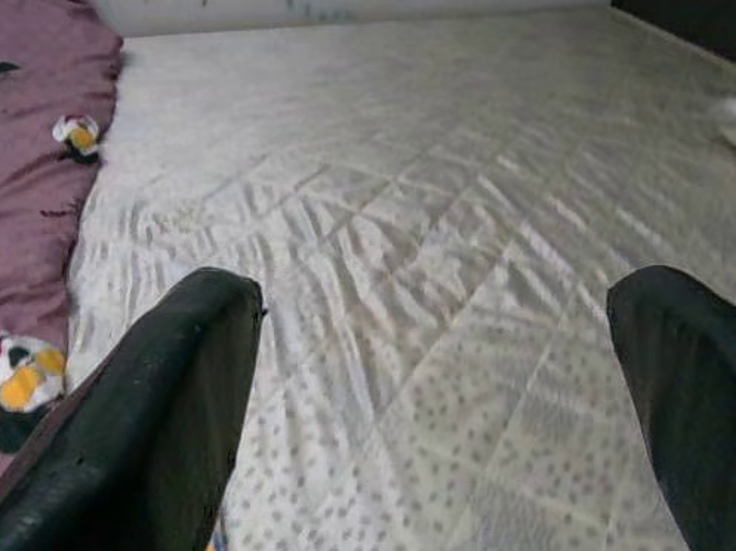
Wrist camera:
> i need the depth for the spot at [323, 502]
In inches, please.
approximately 18.4 inches
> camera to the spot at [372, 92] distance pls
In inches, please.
approximately 42.4 inches
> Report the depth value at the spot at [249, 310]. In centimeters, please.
approximately 10.0 centimeters
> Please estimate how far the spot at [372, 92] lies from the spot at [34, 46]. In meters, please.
approximately 0.596 meters
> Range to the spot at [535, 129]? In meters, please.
approximately 0.966 meters
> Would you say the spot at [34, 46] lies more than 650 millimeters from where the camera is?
yep
